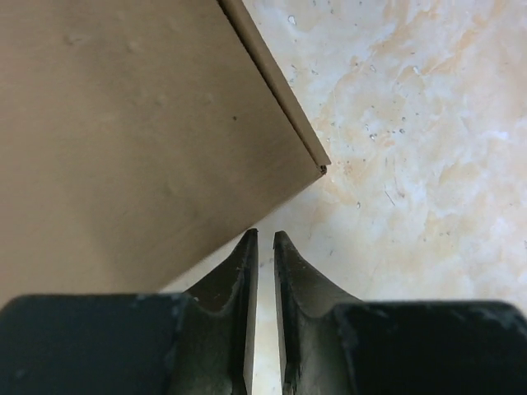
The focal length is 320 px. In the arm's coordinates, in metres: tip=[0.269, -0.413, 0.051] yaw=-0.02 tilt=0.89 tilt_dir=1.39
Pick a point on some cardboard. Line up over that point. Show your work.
Cardboard: pixel (156, 132)
Spot straight below the gripper: (258, 231)
Error right in the picture ~ -0.045 m
Error up in the picture ~ 0.041 m
Picture right, in the arm's axes = (cos(yaw), sin(yaw)) = (cos(-0.02), sin(-0.02)) = (1.000, -0.020)
Picture up, in the arm's axes = (-sin(yaw), cos(yaw)) = (0.020, 1.000)
Move = error right * picture right + error up * picture up = -0.045 * (1.000, -0.020) + 0.041 * (0.020, 1.000) = (-0.044, 0.042) m
Target = tip + move = (0.269, -0.413) + (-0.044, 0.042) = (0.225, -0.371) m
Length of the move = sqrt((-0.044)**2 + 0.042**2) = 0.061 m
Already lined up (within 0.02 m)? 0.061 >= 0.02, so no
